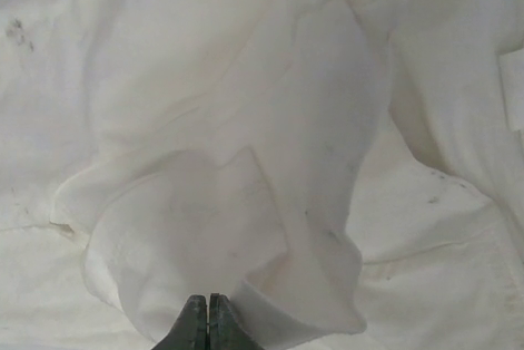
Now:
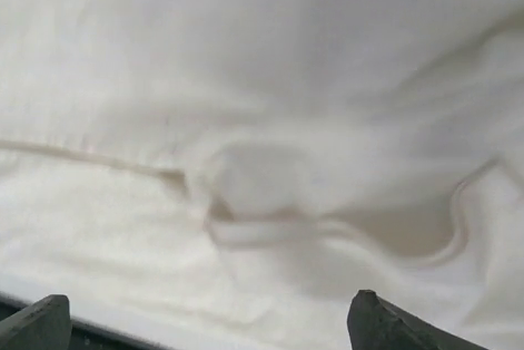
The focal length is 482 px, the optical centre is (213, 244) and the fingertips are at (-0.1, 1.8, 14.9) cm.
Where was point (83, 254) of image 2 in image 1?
[26, 306]
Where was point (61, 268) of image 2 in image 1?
[13, 323]
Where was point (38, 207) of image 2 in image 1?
out of view
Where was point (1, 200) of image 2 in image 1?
out of view
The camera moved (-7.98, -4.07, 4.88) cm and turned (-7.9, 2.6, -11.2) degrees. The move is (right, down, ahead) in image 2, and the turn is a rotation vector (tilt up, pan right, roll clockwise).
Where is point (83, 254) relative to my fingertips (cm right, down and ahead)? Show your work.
Same point in image 1: (26, 306)
Lens distortion: small
Without the rotation = (26, 306) rotated by (7.9, -2.6, 11.2) degrees = (-1, 200)
Disparity in x = -1 - 83 = -84 px
Pixels from centre = -1 - 213 = -214 px
Depth = (focal length * move right - pixels from centre * move ahead) / disparity = (482 * (-7.98) - (-214) * 4.88) / (-84) = (-3846.36 - (-1044.32)) / (-84) = -2802.04 / (-84) = 33.4 cm
Right of the camera = (x - centre x) * depth / focal length = (83 - 213) * 33.4 / 482 = -9.0 cm
Down from the camera = (y - centre y) * depth / focal length = (254 - 244) * 33.4 / 482 = 0.7 cm
Offset = (right, down, depth) - fingertips = (-9.0, 0.7, 33.4) - (-0.1, 1.8, 14.9) = (-8.9, -1.1, 18.5) cm
Would closing now pinch that exact spot? no
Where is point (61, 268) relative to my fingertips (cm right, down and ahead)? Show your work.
Same point in image 1: (13, 323)
Lens distortion: small
Without the rotation = (13, 323) rotated by (7.9, -2.6, 11.2) degrees = (-17, 214)
Disparity in x = -17 - 61 = -78 px
Pixels from centre = -17 - 213 = -230 px
Depth = (focal length * move right - pixels from centre * move ahead) / disparity = (482 * (-7.98) - (-230) * 4.88) / (-78) = (-3846.36 - (-1122.4)) / (-78) = -2723.96 / (-78) = 34.9 cm
Right of the camera = (x - centre x) * depth / focal length = (61 - 213) * 34.9 / 482 = -11.0 cm
Down from the camera = (y - centre y) * depth / focal length = (268 - 244) * 34.9 / 482 = 1.7 cm
Offset = (right, down, depth) - fingertips = (-11.0, 1.7, 34.9) - (-0.1, 1.8, 14.9) = (-10.9, -0.1, 20.0) cm
Would closing now pinch that exact spot? no
